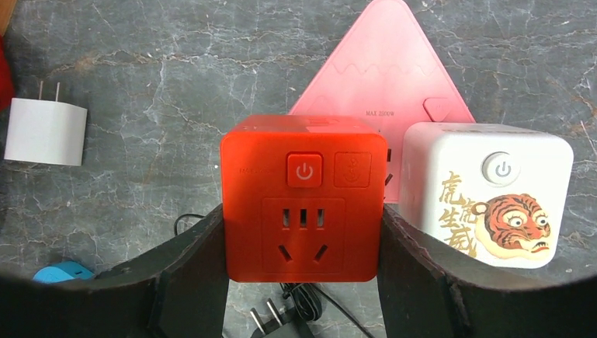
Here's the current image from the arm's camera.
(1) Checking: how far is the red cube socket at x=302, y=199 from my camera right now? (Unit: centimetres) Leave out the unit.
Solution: 12
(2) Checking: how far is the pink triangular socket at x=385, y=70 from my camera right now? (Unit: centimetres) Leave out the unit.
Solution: 18
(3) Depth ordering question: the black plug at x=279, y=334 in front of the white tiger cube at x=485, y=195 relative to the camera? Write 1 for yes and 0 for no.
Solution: 0
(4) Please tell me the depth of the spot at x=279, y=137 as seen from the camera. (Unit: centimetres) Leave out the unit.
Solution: 12
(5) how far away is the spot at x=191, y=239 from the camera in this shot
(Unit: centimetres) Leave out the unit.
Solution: 10
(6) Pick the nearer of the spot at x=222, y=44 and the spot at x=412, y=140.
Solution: spot at x=412, y=140
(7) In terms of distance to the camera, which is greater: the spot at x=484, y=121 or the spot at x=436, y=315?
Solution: spot at x=484, y=121
